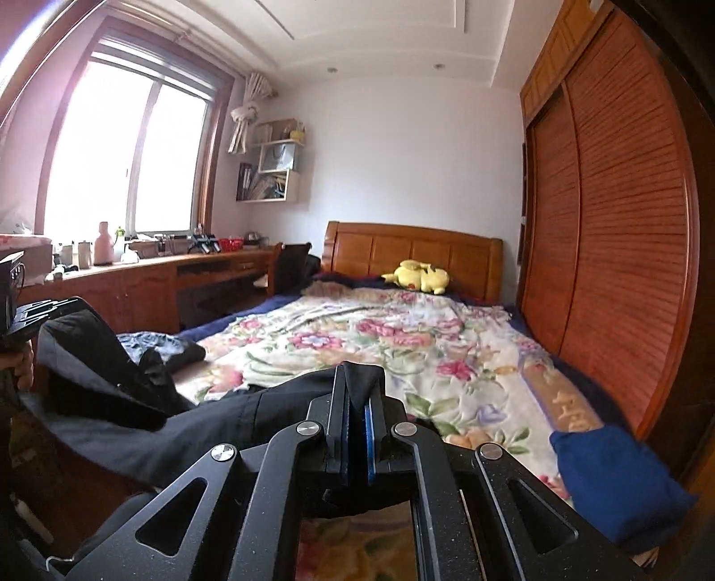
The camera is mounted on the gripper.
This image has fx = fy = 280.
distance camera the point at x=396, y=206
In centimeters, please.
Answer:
Somewhere near 209.7 cm.
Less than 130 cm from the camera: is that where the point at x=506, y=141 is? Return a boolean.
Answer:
false
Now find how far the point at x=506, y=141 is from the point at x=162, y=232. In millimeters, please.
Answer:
Straight line: 2763 mm.
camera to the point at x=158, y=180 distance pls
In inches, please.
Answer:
Roughly 57.6 in from the viewpoint.
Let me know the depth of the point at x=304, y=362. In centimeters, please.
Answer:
It's about 83.6 cm away.
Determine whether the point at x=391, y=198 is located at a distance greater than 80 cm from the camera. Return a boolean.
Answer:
true
